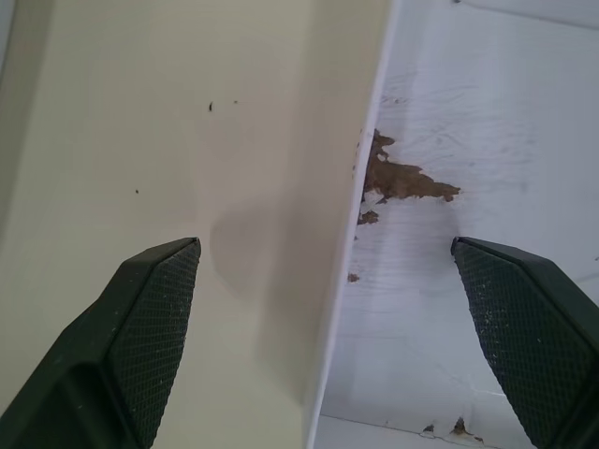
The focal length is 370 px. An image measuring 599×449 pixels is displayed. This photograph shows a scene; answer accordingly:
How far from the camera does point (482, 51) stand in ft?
0.369

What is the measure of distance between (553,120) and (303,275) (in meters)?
0.090

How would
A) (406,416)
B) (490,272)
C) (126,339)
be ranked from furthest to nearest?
(406,416), (490,272), (126,339)

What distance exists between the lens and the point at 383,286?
0.377 feet

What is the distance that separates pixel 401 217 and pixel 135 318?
0.260ft

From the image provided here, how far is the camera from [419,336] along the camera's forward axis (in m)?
0.116

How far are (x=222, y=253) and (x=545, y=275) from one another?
0.271 feet

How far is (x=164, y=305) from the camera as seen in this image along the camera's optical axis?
0.076 m

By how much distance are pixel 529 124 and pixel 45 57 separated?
0.500ft

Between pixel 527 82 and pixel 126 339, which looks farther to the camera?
pixel 527 82

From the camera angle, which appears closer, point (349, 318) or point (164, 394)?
point (164, 394)

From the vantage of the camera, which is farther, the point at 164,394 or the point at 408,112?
the point at 408,112

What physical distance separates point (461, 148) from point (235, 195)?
0.070 metres

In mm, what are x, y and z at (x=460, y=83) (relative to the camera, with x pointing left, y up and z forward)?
(-50, 43, 113)

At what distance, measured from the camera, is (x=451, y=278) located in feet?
0.372

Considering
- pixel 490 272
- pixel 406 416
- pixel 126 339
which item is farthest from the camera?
pixel 406 416

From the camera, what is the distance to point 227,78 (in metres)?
0.114

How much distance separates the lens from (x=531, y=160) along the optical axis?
0.112m

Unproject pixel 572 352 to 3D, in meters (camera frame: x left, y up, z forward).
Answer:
(-0.045, -0.021, 0.060)

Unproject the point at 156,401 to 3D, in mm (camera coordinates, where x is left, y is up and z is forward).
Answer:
(27, -35, 71)

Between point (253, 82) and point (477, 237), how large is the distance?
0.274 ft

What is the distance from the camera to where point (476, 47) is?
112mm

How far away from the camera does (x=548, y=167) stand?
0.368 ft
